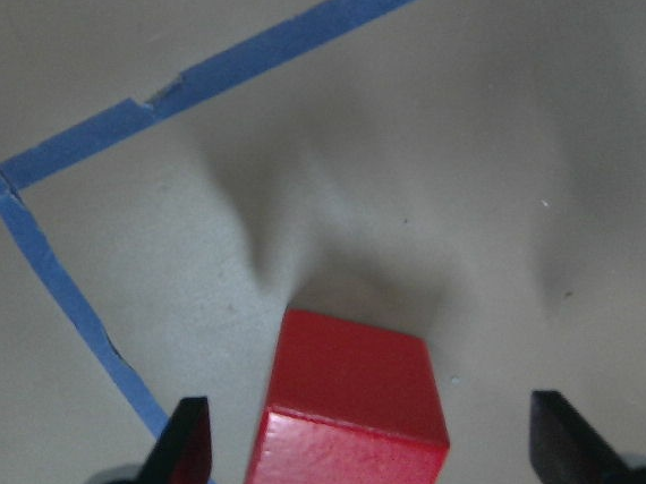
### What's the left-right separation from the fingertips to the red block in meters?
Around 0.005 m left.

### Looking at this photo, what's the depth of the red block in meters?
Roughly 0.139 m.

